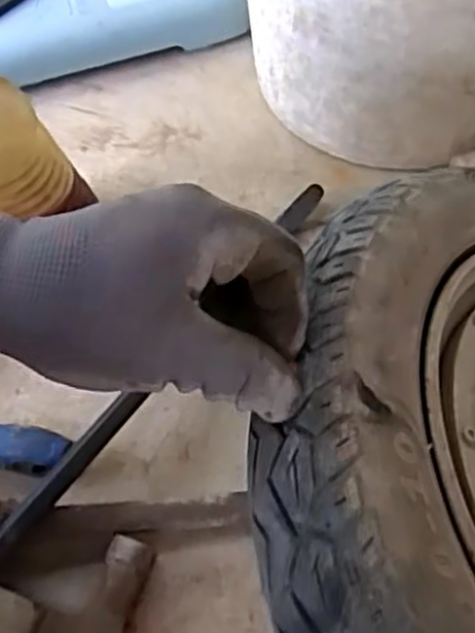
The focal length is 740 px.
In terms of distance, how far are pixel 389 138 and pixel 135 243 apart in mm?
380

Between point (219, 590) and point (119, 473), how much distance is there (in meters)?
0.102

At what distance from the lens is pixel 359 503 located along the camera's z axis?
0.273 metres

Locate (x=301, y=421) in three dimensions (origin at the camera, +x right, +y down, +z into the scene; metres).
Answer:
(0.025, 0.038, 0.295)

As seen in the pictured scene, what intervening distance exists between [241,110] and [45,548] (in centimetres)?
39.6

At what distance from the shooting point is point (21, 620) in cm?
49.0

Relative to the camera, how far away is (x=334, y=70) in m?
0.547

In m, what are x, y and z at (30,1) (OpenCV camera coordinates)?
(-0.197, -0.301, 0.680)

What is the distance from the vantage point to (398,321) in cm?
32.4

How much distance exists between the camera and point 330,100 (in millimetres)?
581

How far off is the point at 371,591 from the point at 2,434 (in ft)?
1.114

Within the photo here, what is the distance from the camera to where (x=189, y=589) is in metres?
0.505

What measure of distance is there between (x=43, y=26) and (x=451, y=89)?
39.7 cm

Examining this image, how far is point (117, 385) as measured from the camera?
28.4 cm

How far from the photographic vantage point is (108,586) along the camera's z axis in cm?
48.6

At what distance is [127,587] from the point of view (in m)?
0.486

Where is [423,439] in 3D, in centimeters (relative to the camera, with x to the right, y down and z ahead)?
(7.3, 4.6, 29.7)
